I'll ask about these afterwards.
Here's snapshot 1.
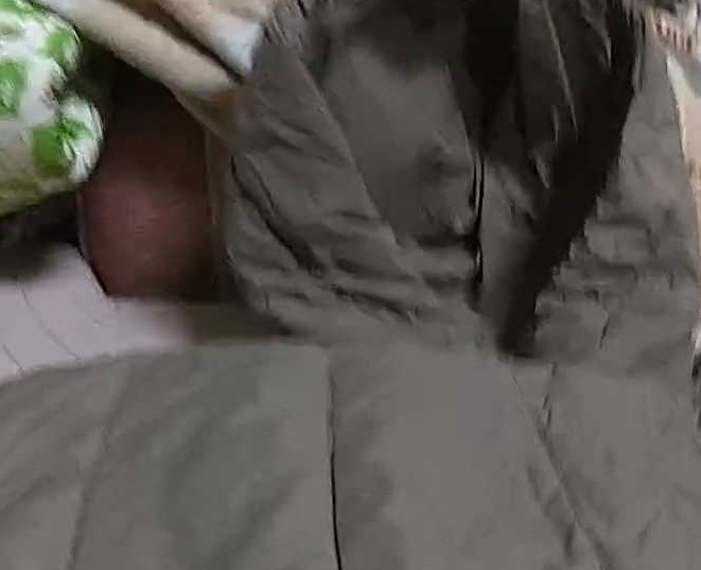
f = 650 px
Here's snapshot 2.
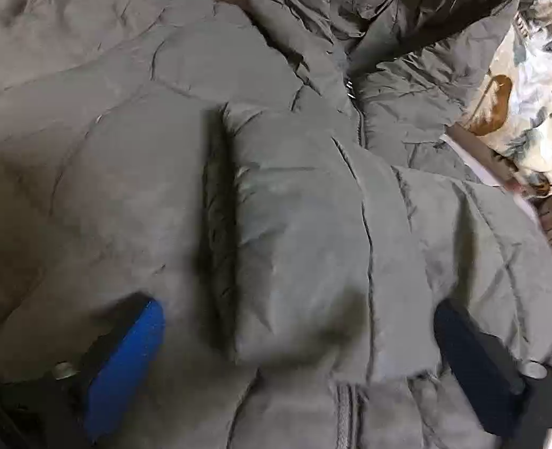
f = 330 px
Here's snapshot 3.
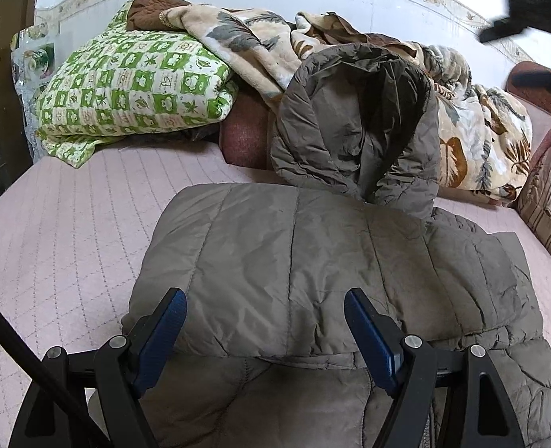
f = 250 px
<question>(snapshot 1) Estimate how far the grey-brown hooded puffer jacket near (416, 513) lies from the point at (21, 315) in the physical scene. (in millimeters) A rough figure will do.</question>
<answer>approx 327 mm</answer>
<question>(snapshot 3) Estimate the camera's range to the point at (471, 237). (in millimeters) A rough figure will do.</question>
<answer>About 236 mm from the camera.</answer>
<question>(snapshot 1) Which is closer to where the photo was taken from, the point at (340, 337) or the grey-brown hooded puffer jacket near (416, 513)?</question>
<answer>The grey-brown hooded puffer jacket near (416, 513) is nearer.</answer>
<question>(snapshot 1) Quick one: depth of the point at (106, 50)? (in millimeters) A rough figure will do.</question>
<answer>Approximately 400 mm.</answer>
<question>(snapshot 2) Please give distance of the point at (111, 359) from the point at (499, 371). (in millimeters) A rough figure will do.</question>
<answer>That's roughly 102 mm.</answer>
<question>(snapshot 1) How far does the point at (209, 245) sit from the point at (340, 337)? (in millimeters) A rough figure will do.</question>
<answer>Best guess: 178 mm.</answer>
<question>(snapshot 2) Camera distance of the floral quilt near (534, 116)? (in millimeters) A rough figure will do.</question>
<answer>It's about 384 mm away.</answer>
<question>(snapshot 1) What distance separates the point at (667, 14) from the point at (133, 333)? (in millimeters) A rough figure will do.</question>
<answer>632 mm or so.</answer>
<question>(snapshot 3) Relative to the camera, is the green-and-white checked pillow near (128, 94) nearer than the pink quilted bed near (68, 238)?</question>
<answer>No</answer>
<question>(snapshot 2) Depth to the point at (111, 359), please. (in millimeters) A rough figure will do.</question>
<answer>Estimated at 76 mm.</answer>
